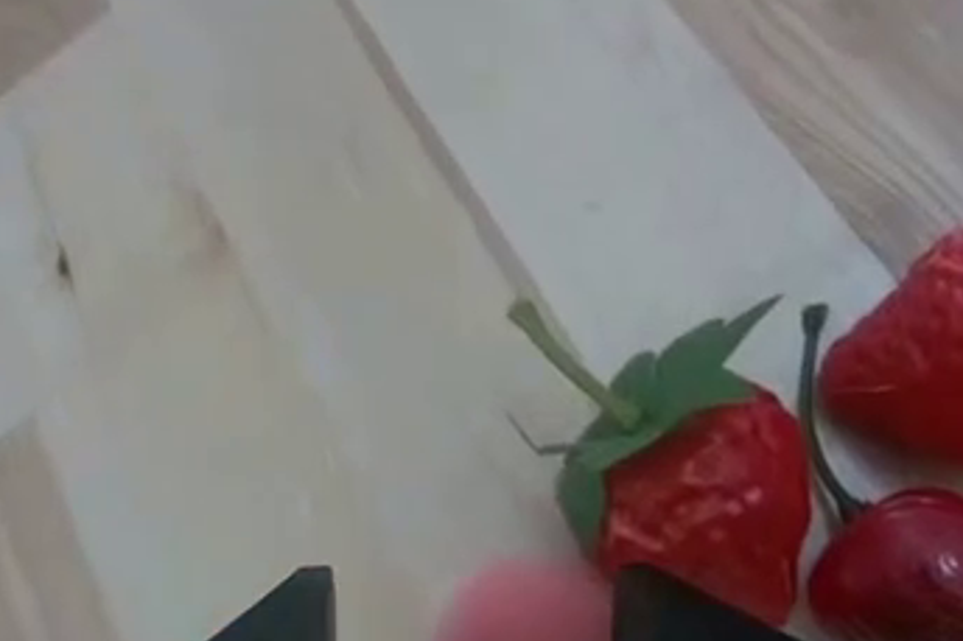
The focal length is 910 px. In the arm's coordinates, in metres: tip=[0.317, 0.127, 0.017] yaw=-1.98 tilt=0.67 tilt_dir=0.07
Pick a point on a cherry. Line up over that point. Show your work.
Cherry: pixel (925, 586)
Spot straight below the gripper: (523, 607)
Offset right in the picture ≈ 0.051 m
Offset up in the picture ≈ 0.001 m
Picture right, in the arm's axes = (cos(yaw), sin(yaw)) = (cos(-1.98), sin(-1.98)) = (-0.398, -0.917)
Picture up, in the arm's axes = (-sin(yaw), cos(yaw)) = (0.917, -0.398)
Move = offset right × picture right + offset up × picture up = 0.051 × (-0.398, -0.917) + 0.001 × (0.917, -0.398) = (-0.019, -0.047) m
Goal = tip + move = (0.317, 0.127) + (-0.019, -0.047) = (0.298, 0.080) m
Distance to move = √((-0.019)² + (-0.047)²) = 0.051 m
Lined up to begin with (within 0.02 m)? 0.051 ≥ 0.02, so no
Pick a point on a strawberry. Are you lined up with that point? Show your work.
Strawberry: pixel (695, 494)
Spot straight below the gripper: (523, 607)
Offset right in the picture ≈ 0.026 m
Offset up in the picture ≈ 0.011 m
Picture right, in the arm's axes = (cos(yaw), sin(yaw)) = (cos(-1.98), sin(-1.98)) = (-0.398, -0.917)
Picture up, in the arm's axes = (-sin(yaw), cos(yaw)) = (0.917, -0.398)
Move = offset right × picture right + offset up × picture up = 0.026 × (-0.398, -0.917) + 0.011 × (0.917, -0.398) = (0.000, -0.028) m
Goal = tip + move = (0.317, 0.127) + (0.000, -0.028) = (0.317, 0.099) m
Distance to move = √(0.000² + (-0.028)²) = 0.028 m
Lined up (within 0.02 m)? 0.028 ≥ 0.02, so no
